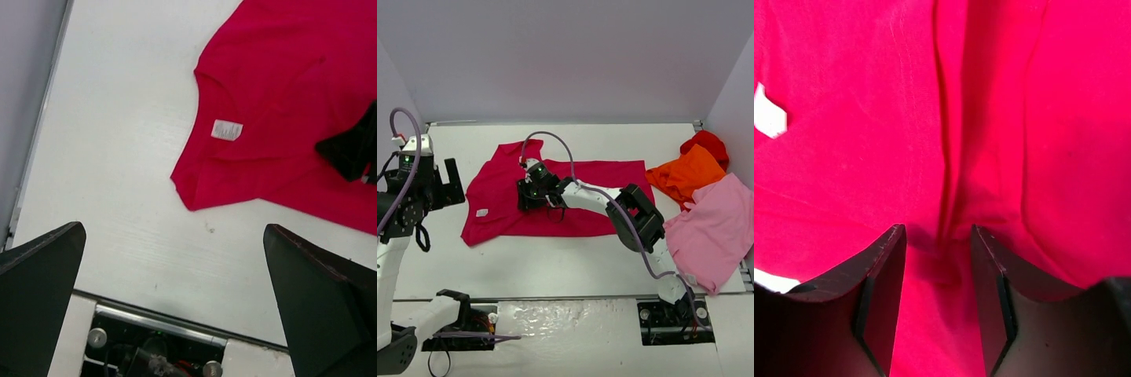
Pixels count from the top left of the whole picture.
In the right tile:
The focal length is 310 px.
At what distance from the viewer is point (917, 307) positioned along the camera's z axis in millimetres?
157

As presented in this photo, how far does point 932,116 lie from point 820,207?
0.086 metres

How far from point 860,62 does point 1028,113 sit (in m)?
0.092

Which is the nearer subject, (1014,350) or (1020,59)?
(1014,350)

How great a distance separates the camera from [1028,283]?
7.5 cm

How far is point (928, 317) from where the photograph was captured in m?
0.156

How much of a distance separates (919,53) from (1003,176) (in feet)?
0.221

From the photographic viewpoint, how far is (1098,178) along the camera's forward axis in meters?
0.128

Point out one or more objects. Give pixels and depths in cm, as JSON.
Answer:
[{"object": "crimson-magenta t-shirt", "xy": [837, 165], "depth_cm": 17.3}]

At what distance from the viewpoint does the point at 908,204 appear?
0.513ft

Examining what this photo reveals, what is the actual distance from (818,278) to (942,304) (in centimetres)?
8.6

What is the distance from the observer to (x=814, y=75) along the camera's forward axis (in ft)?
0.578

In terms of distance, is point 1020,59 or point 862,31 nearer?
point 1020,59

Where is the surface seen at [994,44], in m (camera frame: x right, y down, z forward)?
(0.022, -0.063, 0.134)

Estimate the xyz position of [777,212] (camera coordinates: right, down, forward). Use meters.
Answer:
(-0.105, 0.015, 0.193)

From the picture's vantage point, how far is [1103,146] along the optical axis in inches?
5.00

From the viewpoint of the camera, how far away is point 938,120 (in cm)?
14.1

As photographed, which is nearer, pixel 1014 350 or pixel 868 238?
pixel 1014 350
